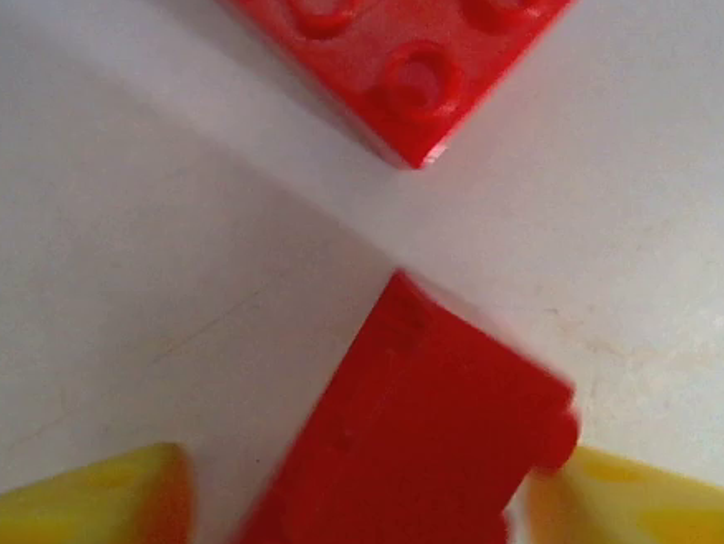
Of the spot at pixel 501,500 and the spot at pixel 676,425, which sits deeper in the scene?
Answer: the spot at pixel 676,425
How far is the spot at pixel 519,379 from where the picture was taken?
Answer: 73 mm
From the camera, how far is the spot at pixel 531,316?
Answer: 105 mm
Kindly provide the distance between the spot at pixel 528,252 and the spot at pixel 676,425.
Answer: 39 mm
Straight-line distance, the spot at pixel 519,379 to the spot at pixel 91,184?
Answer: 67 mm
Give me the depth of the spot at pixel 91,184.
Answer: 96 mm
